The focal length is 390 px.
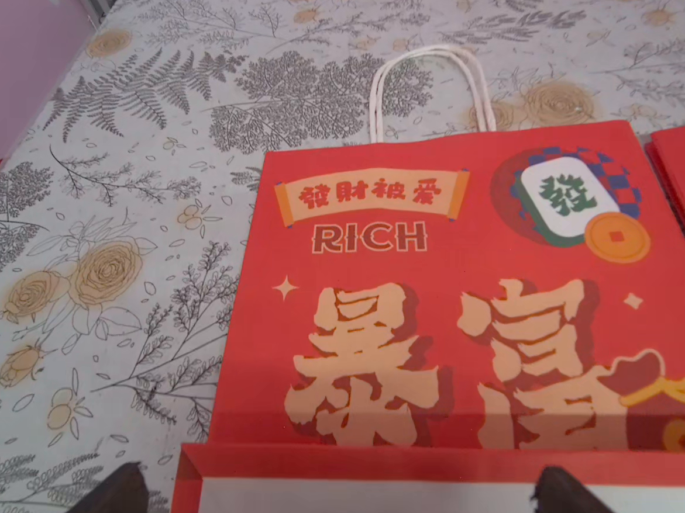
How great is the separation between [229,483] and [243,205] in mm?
133

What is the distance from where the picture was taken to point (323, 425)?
15.7 cm

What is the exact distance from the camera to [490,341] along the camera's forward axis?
6.43 inches

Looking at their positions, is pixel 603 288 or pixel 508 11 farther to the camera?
pixel 508 11

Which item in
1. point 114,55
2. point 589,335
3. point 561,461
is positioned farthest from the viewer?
point 114,55

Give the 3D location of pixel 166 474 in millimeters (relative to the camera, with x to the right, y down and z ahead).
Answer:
(-70, 82, 159)

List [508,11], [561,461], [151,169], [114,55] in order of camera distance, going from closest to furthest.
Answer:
[561,461] < [151,169] < [508,11] < [114,55]

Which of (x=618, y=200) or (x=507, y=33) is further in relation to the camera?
(x=507, y=33)

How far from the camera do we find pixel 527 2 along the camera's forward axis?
0.938 feet

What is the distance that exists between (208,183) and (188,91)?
0.093 meters

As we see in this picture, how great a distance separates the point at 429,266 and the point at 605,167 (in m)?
0.104

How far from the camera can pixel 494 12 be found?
0.285 meters

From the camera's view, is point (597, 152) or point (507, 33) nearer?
point (597, 152)

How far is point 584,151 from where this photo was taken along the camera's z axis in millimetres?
203

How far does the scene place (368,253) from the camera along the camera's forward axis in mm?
194

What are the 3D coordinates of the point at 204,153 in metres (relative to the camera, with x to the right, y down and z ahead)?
(-0.088, -0.061, 0.253)

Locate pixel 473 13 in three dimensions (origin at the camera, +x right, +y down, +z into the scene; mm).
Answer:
(98, -169, 289)

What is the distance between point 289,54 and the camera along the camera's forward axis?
0.294m

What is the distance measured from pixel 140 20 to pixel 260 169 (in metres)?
0.228

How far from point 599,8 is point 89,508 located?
365mm

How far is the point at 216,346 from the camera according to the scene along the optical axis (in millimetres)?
184

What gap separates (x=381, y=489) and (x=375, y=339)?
2.14 inches

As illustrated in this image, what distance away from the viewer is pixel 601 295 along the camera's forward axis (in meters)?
0.165
